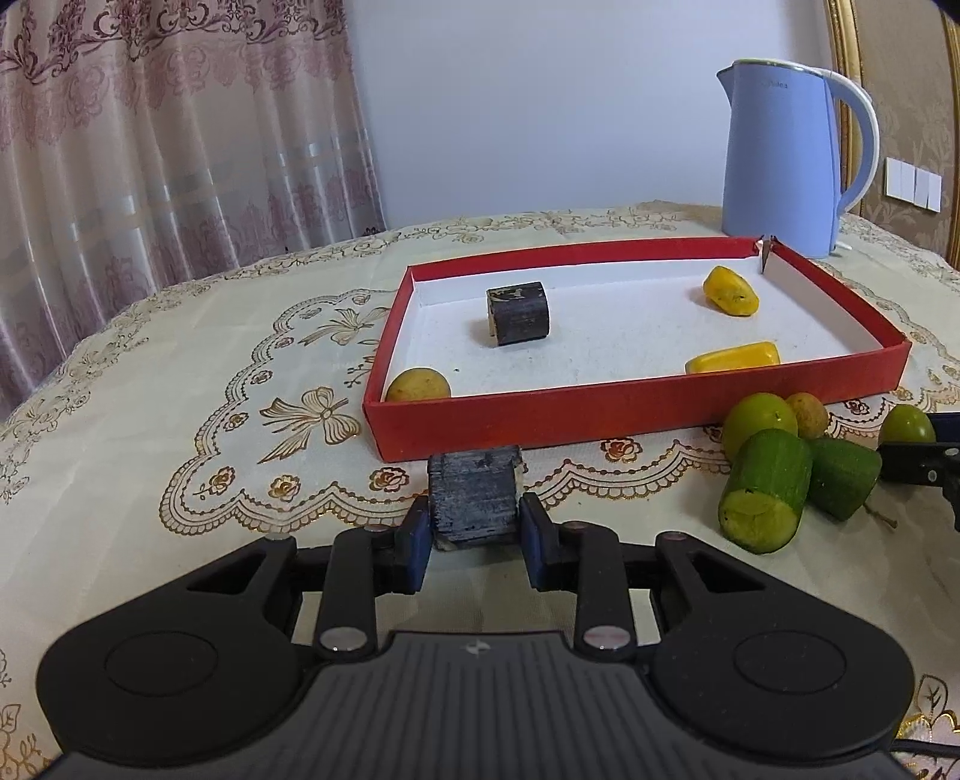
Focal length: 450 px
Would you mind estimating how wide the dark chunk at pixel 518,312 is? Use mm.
36 mm or so.
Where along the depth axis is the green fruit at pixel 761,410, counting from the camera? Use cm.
It's roughly 15.9 cm from the lens.
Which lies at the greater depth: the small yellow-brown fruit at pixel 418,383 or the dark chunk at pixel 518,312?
My answer is the dark chunk.
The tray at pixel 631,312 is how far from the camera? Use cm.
I'd estimate 30.1 cm.
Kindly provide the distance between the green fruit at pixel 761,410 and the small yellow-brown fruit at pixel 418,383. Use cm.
15.5 cm
